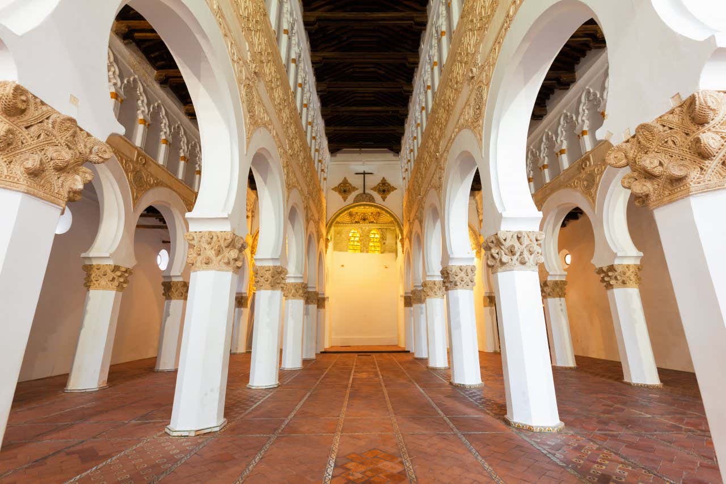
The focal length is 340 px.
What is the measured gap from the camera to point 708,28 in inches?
66.9

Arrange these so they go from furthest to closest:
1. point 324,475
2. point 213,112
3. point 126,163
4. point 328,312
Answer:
1. point 328,312
2. point 126,163
3. point 213,112
4. point 324,475

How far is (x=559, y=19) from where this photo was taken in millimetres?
3234

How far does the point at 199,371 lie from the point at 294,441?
124 centimetres

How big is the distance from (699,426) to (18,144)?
623cm

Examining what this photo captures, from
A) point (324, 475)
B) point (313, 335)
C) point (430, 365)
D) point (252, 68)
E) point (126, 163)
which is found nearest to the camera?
point (324, 475)

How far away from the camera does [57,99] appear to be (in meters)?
1.90

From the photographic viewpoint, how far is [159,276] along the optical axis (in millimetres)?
11859

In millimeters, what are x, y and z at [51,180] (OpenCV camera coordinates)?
(-1723, -339, 1881)

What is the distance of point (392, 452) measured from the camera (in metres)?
3.02

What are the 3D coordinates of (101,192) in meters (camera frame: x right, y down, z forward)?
(-4.83, -0.91, 6.27)

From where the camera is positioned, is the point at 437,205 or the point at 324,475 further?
the point at 437,205

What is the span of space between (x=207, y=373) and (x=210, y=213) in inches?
69.8

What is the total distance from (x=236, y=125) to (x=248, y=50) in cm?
143

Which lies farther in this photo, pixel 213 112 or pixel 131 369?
pixel 131 369

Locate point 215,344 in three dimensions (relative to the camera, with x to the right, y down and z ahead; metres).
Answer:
(-1.61, 1.12, 3.71)

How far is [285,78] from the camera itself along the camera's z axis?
6844 mm

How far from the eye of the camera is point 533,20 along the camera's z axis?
3.32 metres

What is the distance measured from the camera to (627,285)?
6.38 metres

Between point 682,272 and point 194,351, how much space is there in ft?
13.4

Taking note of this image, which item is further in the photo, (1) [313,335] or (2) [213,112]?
(1) [313,335]

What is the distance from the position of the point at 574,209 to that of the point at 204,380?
427 inches

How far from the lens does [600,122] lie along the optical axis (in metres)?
7.19
